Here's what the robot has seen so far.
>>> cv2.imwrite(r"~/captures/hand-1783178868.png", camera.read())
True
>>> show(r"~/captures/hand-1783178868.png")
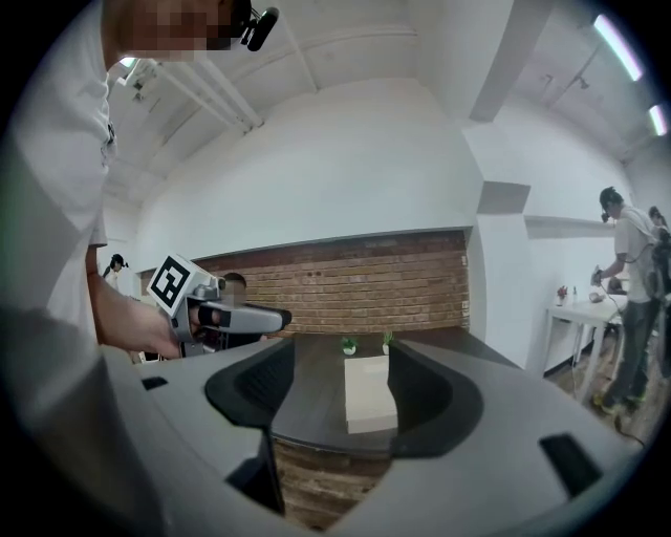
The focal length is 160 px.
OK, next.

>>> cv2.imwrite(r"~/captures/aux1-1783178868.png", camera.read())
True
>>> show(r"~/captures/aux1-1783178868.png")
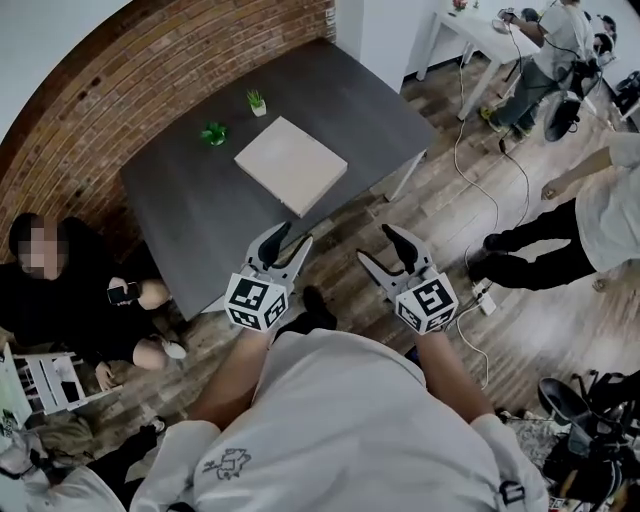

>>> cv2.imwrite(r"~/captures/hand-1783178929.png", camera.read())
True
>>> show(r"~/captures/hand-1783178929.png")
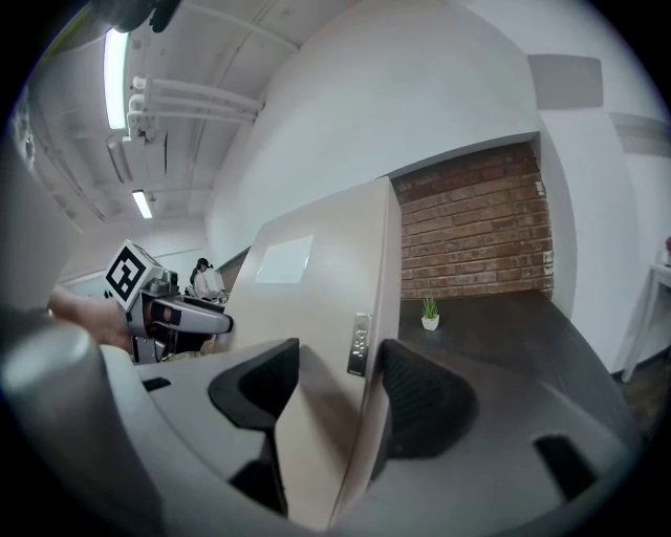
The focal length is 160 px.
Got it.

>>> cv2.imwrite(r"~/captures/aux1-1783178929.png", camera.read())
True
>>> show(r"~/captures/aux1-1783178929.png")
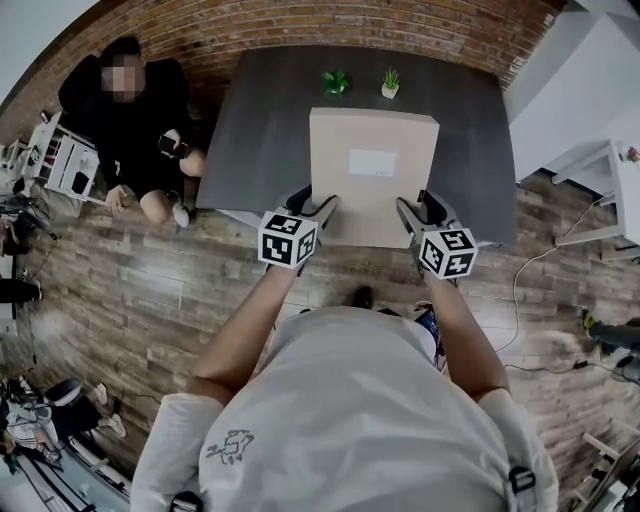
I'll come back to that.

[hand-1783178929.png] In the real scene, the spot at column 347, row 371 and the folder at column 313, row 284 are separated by 0.07 m, point to point.
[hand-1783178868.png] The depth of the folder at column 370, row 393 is 0.40 m.
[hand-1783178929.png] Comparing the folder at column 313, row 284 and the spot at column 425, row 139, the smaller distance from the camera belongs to the folder at column 313, row 284.
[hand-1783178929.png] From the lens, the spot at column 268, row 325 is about 0.13 m away.
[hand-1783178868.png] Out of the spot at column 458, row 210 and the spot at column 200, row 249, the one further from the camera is the spot at column 200, row 249.
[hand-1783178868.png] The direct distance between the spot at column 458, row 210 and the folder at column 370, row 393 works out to 1.09 m.
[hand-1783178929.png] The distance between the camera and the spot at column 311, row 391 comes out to 0.09 m.
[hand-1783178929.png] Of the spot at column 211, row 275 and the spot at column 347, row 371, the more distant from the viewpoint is the spot at column 211, row 275.
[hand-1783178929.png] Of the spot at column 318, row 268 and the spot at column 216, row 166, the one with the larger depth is the spot at column 216, row 166.
